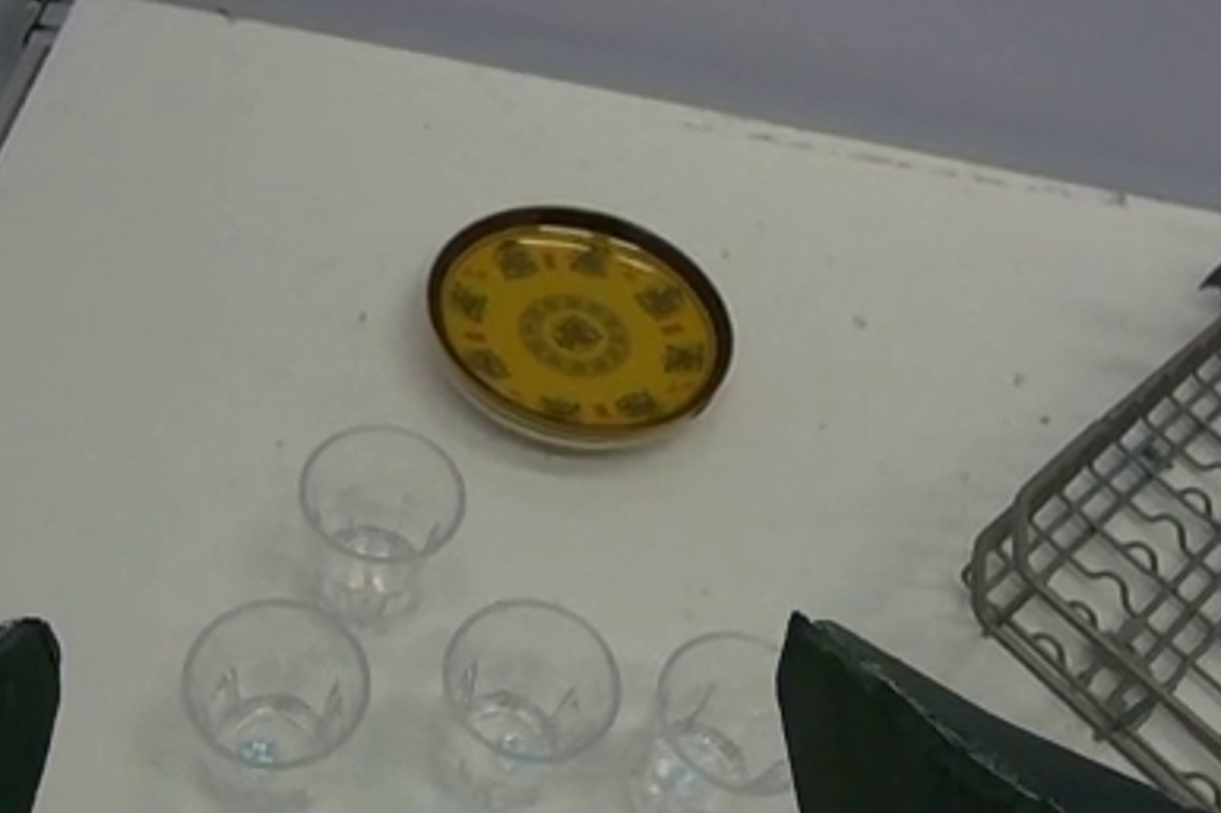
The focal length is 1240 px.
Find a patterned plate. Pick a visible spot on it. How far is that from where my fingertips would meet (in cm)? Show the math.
Where the fingertips would meet: at (406, 701), depth ≈ 14.8 cm
Patterned plate: at (586, 336), depth ≈ 60.8 cm
Forward = object depth − fingertip depth = 60.8 − 14.8 = 46.0 cm
Right of the fingertips ≈ 6.3 cm
Down from the fingertips ≈ -10.3 cm
Total distance = √(forward² + right² + down²) = √(46.0² + 6.3² + (-10.3)²) = 47.6 cm
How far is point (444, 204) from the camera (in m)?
0.670
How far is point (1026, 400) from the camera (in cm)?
65.4
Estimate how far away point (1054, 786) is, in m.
0.093
